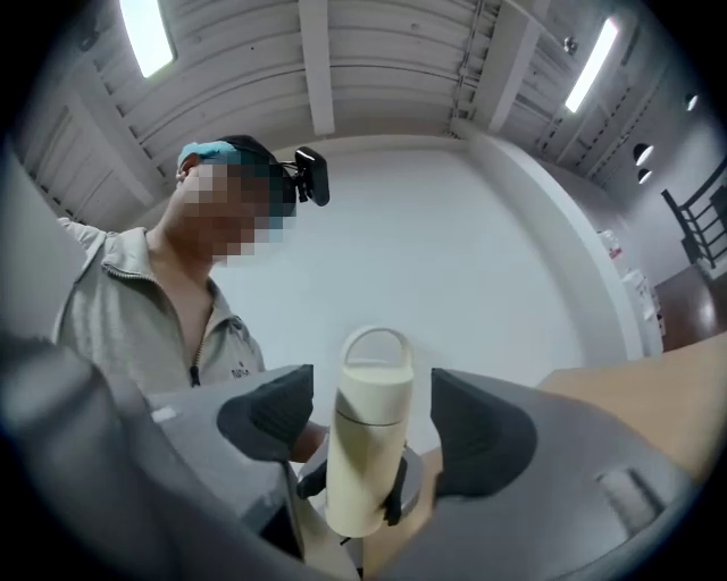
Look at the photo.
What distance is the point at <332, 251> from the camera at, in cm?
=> 77.9 centimetres
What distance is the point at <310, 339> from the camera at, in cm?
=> 63.0 centimetres
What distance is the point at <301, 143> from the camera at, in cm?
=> 104.9 centimetres
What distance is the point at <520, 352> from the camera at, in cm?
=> 60.9 centimetres
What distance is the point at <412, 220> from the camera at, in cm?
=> 86.4 centimetres
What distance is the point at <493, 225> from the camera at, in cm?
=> 88.9 centimetres
